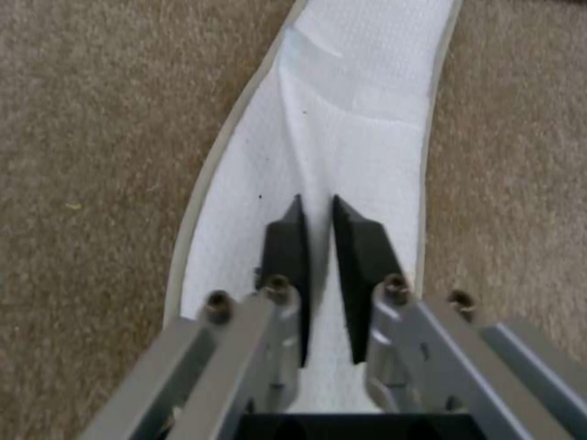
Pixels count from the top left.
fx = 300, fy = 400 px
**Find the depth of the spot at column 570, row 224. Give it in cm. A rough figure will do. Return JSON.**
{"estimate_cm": 16}

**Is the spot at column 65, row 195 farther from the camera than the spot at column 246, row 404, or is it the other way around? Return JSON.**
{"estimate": "spot at column 65, row 195"}

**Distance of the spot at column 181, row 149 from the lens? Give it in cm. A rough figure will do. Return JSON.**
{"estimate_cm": 15}

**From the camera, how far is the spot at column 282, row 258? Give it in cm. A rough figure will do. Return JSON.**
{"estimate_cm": 10}

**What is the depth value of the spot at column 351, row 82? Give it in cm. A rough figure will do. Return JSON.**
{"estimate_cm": 16}

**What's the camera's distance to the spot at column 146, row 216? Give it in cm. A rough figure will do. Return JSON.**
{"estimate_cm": 14}

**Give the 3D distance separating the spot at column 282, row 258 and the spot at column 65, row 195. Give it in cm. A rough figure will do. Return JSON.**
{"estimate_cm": 11}

